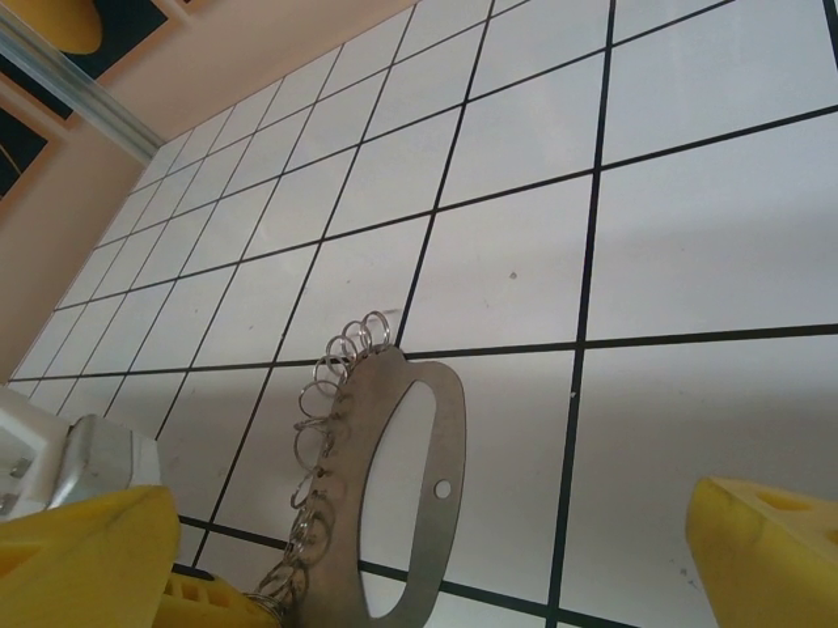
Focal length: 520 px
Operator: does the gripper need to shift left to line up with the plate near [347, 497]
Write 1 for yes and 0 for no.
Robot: 1
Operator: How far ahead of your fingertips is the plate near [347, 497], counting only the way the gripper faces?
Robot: 11 centimetres or so.
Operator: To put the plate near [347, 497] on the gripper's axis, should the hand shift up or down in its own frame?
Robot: You'd move down.
